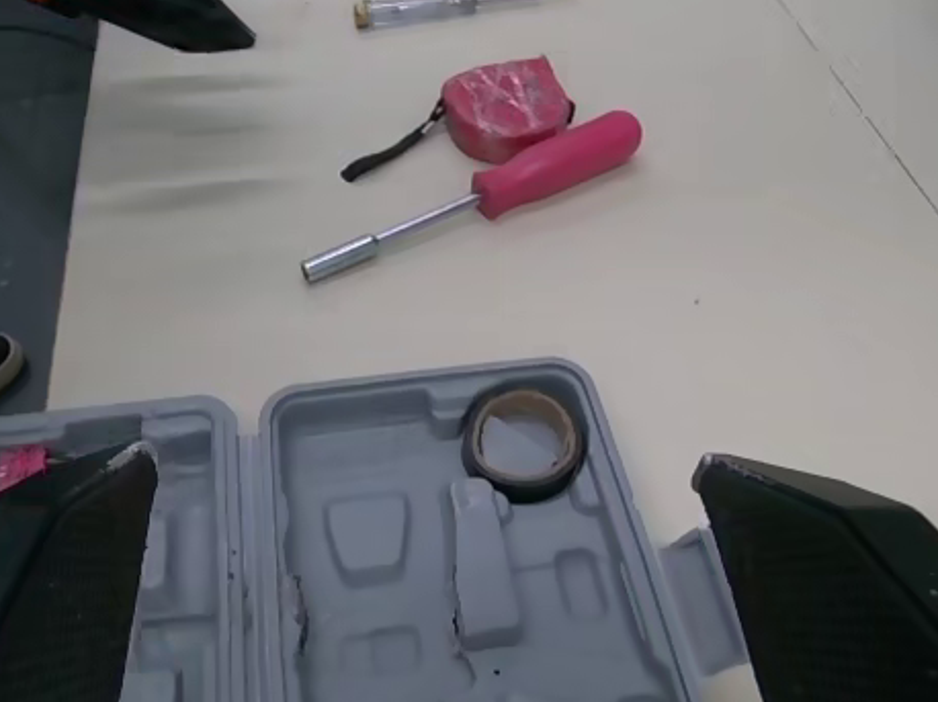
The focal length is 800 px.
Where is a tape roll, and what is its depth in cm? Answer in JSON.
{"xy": [496, 420], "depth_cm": 28.9}
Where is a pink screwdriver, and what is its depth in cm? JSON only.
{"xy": [597, 146], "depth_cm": 35.5}
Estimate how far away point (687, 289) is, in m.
0.33
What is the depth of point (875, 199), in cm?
36.2
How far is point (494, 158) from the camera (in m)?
0.37
